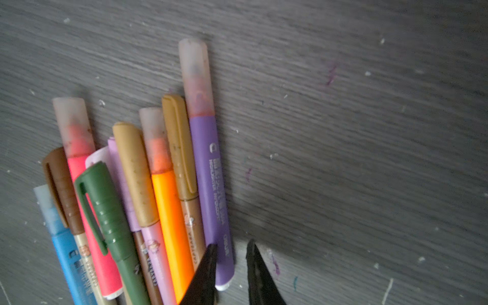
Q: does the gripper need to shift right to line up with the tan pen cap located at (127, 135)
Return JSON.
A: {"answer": false}
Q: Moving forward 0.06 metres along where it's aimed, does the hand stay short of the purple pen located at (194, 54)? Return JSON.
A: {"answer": false}
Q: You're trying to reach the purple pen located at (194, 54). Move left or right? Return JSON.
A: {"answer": "left"}
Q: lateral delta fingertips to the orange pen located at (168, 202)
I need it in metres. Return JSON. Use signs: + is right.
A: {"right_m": -0.038}
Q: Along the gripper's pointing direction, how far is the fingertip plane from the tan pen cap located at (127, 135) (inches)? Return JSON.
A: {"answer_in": 1.2}
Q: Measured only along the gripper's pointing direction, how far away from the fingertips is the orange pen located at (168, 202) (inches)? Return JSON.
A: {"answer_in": 0.7}
